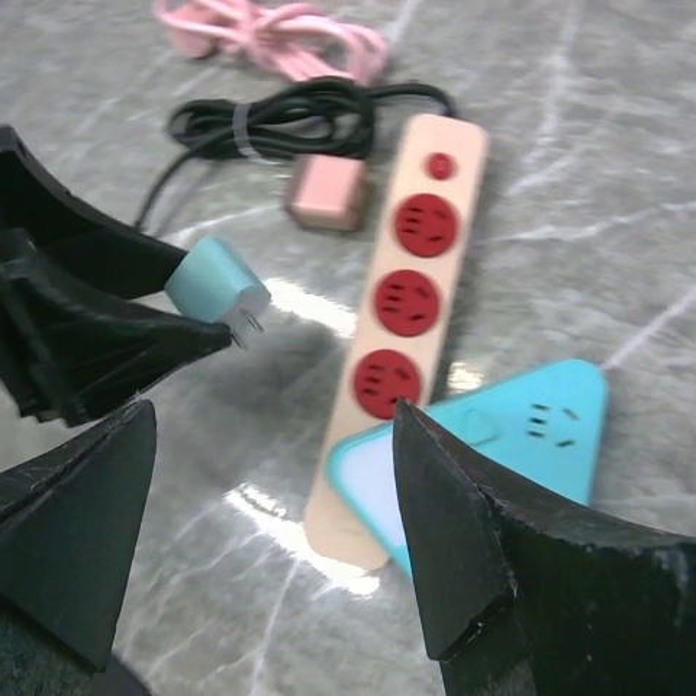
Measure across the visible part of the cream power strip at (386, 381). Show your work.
Actual size ~ 24.7 cm
Edge pixels: (341, 560), (453, 118)
Apparent size = sqrt((453 - 341)**2 + (560 - 118)**2) = 456 px
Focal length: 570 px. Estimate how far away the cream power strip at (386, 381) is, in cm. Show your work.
Depth = focal length * actual size / apparent size = 570 * 24.7 / 456 = 30.9 cm
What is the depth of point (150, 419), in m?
0.148
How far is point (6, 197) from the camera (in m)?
0.236
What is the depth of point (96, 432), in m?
0.119
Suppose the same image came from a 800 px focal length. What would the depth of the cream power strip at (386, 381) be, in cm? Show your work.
Depth = focal length * actual size / apparent size = 800 * 24.7 / 456 = 43.3 cm
